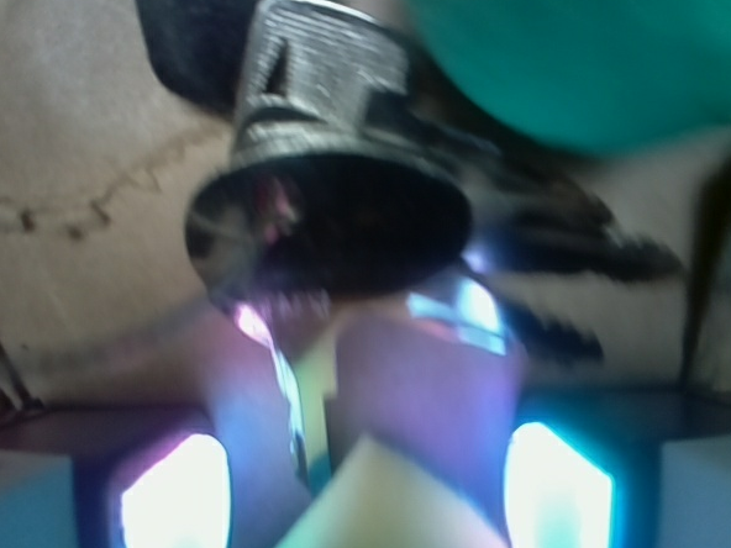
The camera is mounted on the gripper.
Taking depth into account, the spot at (730,163) and the spot at (136,396) are 3.9 inches apart.
Taking depth into account, the spot at (196,59) and the spot at (75,357) are 1.9 inches apart.
Taking depth into account, the spot at (143,227) and the spot at (556,341) are 2.5 inches apart.
The spot at (556,341) has a depth from the camera of 2.5 inches.
From the lens, the spot at (143,227) is about 2.2 inches away.
